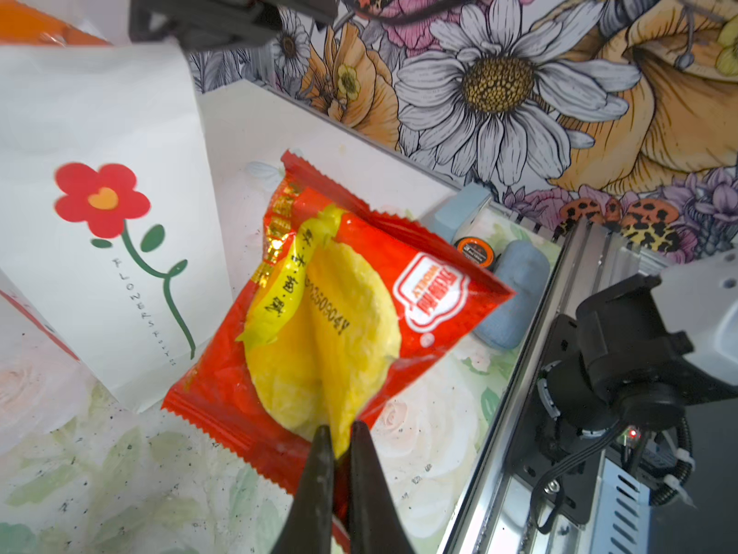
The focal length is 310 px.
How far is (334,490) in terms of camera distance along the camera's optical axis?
0.236 ft

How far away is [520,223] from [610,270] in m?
0.135

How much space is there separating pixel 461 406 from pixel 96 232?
33.4 cm

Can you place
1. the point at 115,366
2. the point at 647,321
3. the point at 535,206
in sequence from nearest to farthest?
the point at 115,366 → the point at 647,321 → the point at 535,206

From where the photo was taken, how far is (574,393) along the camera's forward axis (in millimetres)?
306

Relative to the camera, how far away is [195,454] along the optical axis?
266 mm

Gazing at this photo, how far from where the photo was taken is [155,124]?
14.2 cm

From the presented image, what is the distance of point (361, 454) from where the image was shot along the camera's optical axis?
0.080 m

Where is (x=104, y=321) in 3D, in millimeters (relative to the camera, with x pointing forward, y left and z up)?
(190, 173, -27)

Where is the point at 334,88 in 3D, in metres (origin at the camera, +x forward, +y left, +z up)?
(0.654, 0.076, 0.380)

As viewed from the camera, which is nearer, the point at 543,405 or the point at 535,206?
the point at 543,405

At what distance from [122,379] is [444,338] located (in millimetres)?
266

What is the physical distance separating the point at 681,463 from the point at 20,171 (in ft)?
1.754

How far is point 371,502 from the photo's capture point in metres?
0.067

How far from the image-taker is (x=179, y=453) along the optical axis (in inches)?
10.39

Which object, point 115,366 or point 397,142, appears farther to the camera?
point 397,142

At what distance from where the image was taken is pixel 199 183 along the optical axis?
6.92 inches

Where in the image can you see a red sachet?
(342, 307)
